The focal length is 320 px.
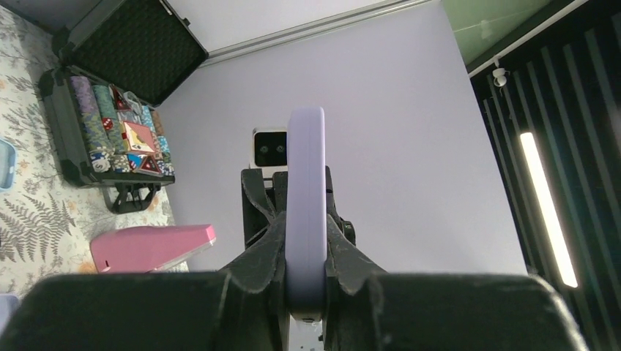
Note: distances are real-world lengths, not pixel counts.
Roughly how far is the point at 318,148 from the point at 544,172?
276.8 cm

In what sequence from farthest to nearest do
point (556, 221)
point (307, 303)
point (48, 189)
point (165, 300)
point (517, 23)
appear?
1. point (556, 221)
2. point (517, 23)
3. point (48, 189)
4. point (307, 303)
5. point (165, 300)

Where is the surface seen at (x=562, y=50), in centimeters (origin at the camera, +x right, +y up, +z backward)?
(153.2, 78.8, -190.2)

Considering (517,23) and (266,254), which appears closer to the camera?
(266,254)

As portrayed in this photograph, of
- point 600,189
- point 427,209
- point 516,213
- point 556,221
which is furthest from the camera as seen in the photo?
point 516,213

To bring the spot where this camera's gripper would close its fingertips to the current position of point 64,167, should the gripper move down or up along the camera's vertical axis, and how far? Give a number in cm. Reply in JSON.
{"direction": "up", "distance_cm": 3.7}

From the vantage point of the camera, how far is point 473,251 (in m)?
0.90

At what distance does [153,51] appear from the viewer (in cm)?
69.5

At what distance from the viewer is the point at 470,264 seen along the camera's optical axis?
0.90m

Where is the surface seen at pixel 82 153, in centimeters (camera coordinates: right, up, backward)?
(-38.9, 4.3, -52.7)

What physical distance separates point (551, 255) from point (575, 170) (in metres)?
0.76

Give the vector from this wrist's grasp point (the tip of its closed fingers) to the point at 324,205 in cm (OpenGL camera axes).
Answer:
(0.6, 1.0, 4.8)

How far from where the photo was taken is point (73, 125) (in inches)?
20.83

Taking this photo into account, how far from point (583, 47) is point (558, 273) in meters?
1.65

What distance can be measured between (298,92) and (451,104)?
44.6cm

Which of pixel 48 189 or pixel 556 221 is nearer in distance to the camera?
pixel 48 189

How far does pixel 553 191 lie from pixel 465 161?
1.90 meters

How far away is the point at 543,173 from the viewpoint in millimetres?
2290

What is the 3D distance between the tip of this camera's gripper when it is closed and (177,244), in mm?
491

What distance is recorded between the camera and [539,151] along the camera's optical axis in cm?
229.2

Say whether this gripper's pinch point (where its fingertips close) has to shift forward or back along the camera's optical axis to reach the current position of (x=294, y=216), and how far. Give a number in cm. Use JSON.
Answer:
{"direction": "back", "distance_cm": 5.1}

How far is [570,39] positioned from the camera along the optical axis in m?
1.83

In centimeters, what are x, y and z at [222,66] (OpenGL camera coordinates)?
(-26.5, 33.1, -92.7)

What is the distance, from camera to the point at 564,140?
81.76 inches

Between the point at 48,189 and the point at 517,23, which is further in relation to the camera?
the point at 517,23

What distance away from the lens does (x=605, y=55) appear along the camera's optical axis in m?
1.66

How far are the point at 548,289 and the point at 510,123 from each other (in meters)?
2.97
